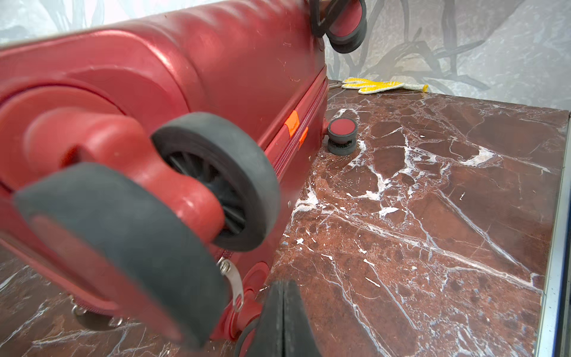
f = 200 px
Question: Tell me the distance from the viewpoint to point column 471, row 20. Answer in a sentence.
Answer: The camera depth at point column 471, row 20 is 45.3 cm.

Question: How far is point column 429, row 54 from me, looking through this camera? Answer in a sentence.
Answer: From the viewpoint of this photo, point column 429, row 54 is 53.7 cm away.

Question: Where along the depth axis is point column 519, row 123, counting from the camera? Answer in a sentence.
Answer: The distance from the camera to point column 519, row 123 is 37.2 cm.

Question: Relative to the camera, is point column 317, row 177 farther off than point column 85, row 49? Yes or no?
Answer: yes

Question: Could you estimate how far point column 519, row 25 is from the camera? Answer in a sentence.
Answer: From the look of it, point column 519, row 25 is 41.1 cm from the camera.

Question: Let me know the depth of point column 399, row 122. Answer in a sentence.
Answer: The range from the camera to point column 399, row 122 is 44.2 cm.

